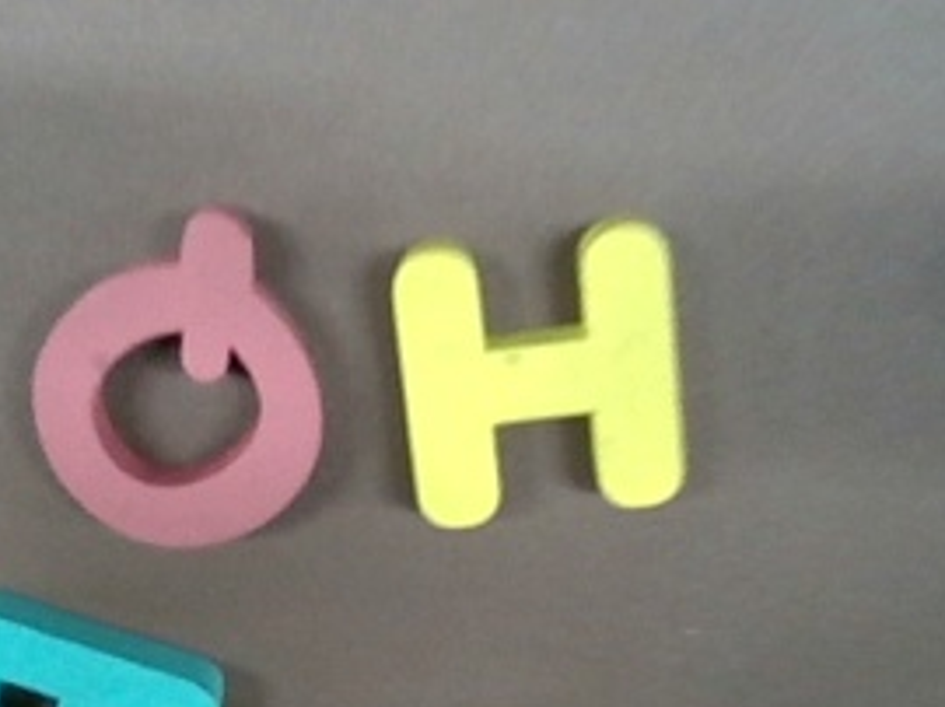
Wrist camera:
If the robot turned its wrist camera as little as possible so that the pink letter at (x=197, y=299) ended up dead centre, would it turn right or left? left
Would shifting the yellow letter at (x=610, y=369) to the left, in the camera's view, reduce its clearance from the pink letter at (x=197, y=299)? yes
